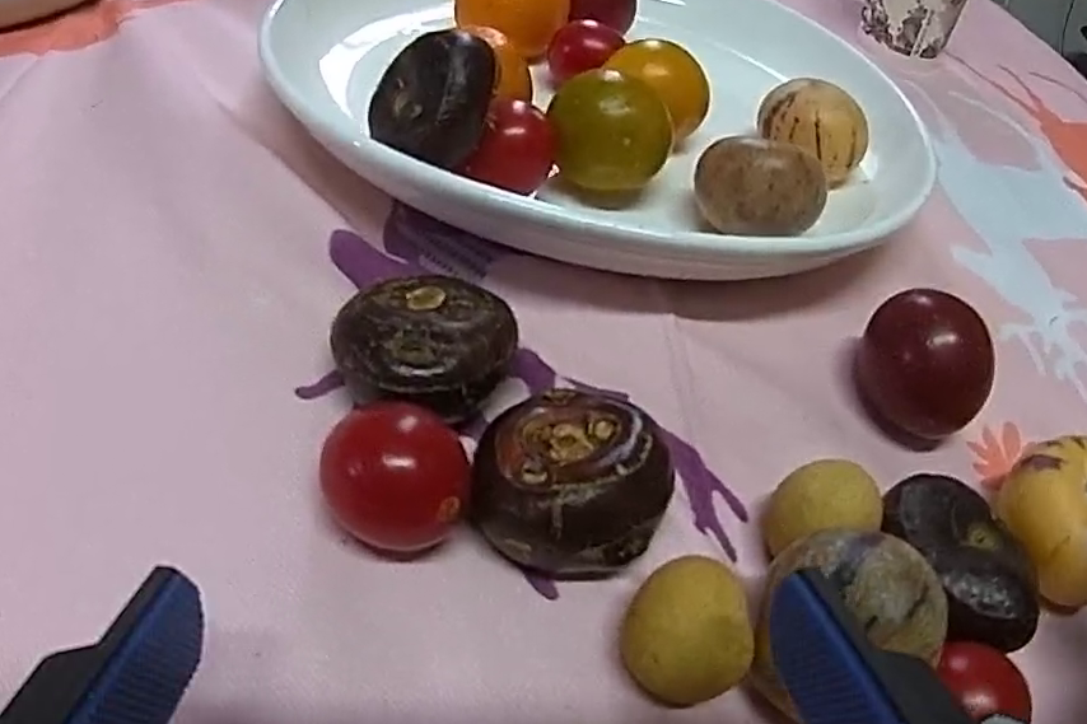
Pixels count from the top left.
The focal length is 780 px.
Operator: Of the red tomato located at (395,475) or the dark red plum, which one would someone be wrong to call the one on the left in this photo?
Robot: the dark red plum
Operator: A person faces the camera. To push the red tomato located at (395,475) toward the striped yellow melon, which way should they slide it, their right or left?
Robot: left
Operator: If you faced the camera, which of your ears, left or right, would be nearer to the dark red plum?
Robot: left
